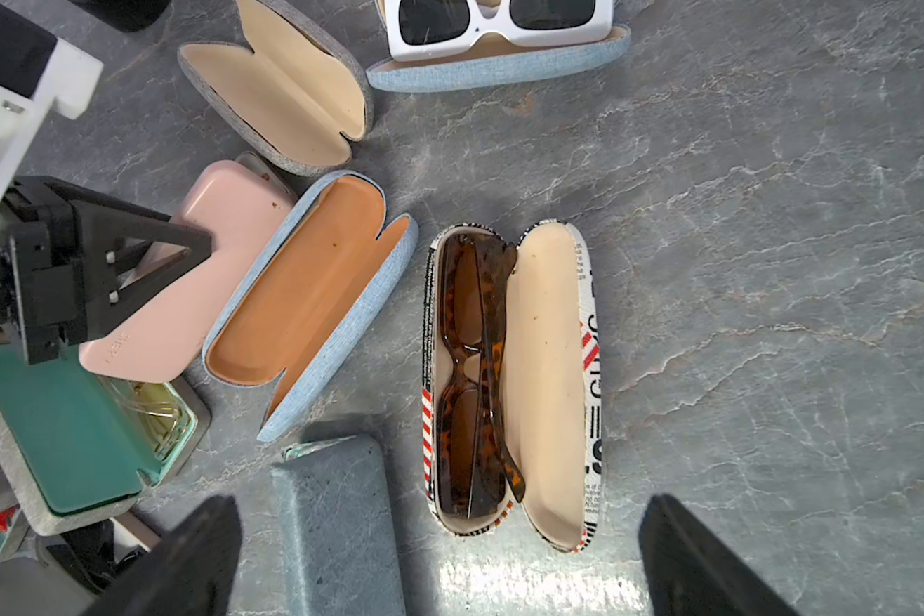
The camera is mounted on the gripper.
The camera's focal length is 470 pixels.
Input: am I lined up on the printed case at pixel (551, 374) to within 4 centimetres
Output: no
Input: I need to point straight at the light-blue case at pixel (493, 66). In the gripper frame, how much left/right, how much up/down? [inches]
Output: right by 1.2 inches, up by 2.3 inches
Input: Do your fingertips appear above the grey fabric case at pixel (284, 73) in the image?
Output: no
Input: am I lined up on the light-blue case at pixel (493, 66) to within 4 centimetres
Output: no
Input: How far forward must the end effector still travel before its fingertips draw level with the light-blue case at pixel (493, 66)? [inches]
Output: 8.6 inches
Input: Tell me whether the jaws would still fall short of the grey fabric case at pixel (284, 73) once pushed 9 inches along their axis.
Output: yes
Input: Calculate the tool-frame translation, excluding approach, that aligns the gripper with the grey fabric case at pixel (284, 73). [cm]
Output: left by 12.0 centimetres, up by 4.4 centimetres
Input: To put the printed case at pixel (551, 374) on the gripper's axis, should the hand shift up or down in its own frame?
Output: down
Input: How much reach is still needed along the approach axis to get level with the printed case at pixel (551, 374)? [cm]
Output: 14.2 centimetres
